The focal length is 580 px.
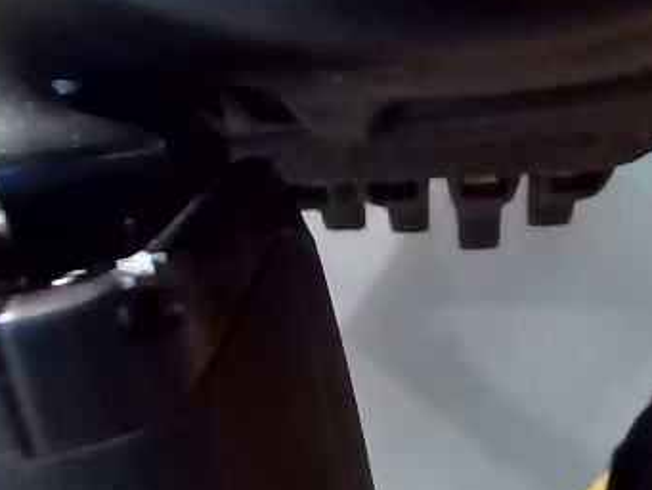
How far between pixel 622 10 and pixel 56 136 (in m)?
0.06

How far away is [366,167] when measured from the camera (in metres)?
0.08

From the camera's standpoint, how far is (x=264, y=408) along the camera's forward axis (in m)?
0.06

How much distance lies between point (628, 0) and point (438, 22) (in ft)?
0.05

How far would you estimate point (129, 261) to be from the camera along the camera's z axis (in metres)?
0.05

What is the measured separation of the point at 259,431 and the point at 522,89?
0.04 metres

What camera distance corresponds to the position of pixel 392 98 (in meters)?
0.06

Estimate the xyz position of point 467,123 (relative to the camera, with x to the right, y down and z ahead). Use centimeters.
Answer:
(1.6, -1.4, 6.6)

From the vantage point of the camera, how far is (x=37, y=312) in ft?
0.16

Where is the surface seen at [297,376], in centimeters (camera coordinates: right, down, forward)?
(-0.3, 1.5, 6.8)

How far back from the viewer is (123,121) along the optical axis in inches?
2.49

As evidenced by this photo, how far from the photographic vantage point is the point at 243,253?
6.3 cm

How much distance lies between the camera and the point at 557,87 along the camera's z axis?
0.06 m

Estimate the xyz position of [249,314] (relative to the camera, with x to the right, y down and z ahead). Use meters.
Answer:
(-0.008, 0.007, 0.062)

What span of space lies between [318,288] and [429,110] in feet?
0.09

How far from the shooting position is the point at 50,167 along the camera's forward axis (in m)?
0.06

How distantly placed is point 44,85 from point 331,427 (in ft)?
0.17
